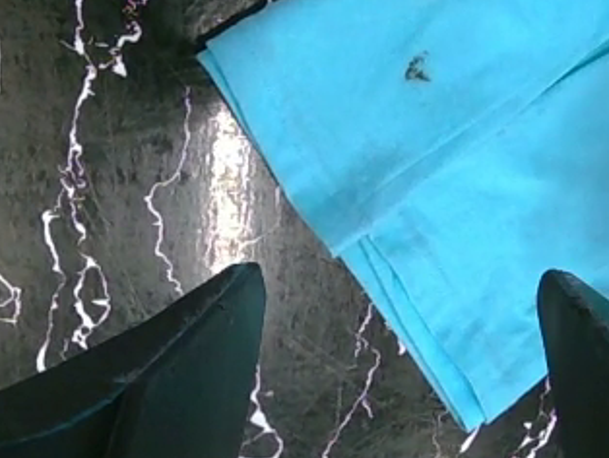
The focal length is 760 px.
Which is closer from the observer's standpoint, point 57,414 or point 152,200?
point 57,414

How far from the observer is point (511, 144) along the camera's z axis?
30.3 cm

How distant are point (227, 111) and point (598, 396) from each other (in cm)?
19.1

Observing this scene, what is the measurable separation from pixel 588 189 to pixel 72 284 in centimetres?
21.4

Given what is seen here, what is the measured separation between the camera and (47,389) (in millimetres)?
90

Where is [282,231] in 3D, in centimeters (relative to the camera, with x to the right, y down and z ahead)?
(-0.8, 0.1, 29.3)

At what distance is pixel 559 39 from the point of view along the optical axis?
0.294m

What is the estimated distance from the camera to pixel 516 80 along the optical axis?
0.294 meters

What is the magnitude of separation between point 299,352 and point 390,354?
0.135 ft

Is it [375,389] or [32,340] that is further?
[375,389]

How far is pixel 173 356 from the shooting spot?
0.328 feet

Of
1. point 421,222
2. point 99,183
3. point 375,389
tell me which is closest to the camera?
point 99,183

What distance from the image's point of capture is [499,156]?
0.304 m

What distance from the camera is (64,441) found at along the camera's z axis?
0.071 m

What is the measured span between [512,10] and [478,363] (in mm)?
153

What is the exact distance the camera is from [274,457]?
0.327 meters

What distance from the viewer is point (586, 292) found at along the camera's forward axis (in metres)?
0.123

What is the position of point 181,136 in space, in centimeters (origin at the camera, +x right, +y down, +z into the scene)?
(-4.2, -3.2, 27.0)

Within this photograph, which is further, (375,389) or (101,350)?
(375,389)

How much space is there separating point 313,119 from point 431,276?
3.40 inches

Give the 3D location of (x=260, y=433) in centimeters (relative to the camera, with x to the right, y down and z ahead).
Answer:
(-1.7, 8.4, 32.1)

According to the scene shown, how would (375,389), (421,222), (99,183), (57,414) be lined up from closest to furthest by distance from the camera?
(57,414), (99,183), (421,222), (375,389)
